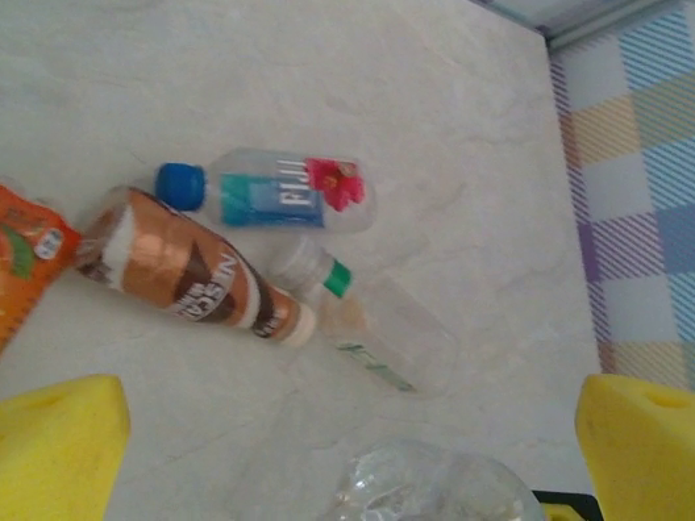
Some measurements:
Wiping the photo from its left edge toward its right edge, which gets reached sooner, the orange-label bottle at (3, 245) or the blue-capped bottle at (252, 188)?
The orange-label bottle.
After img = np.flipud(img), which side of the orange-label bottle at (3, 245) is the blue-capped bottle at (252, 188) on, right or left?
Right.
